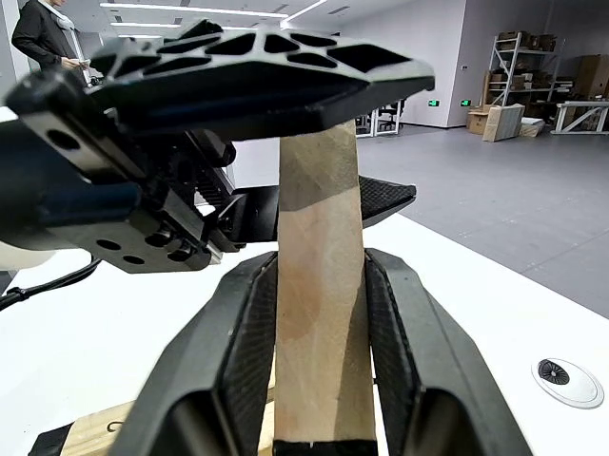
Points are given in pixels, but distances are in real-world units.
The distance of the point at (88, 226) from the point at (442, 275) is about 0.450 m.
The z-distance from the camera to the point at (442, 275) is 0.444 m.
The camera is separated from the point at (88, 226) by 0.083 m.
